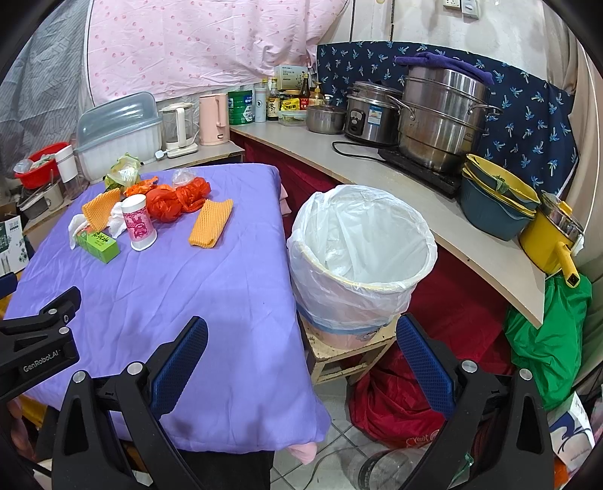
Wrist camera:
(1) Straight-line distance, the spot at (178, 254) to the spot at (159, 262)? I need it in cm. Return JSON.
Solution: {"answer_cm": 3.7}
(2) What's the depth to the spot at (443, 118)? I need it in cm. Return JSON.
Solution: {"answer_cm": 46.0}
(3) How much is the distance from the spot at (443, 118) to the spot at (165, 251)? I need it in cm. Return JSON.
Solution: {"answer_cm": 71.5}
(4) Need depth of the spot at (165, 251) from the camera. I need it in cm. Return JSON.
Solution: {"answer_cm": 36.1}
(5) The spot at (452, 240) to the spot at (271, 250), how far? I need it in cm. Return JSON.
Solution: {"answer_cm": 35.1}
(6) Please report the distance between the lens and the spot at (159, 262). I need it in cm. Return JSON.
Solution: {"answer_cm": 33.8}
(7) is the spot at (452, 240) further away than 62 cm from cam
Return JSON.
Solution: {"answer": false}
